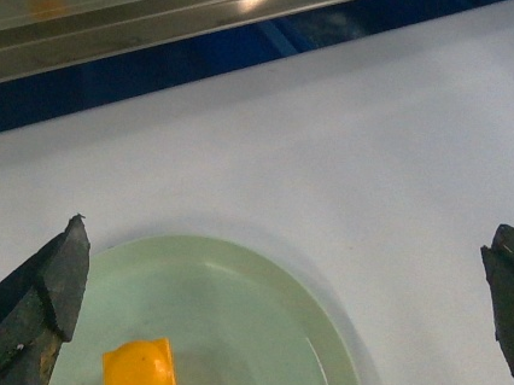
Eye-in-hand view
measured fingertip distance to the orange-yellow block: 0.126 metres.
fingertip plane to the pale green round plate: 0.087 metres.
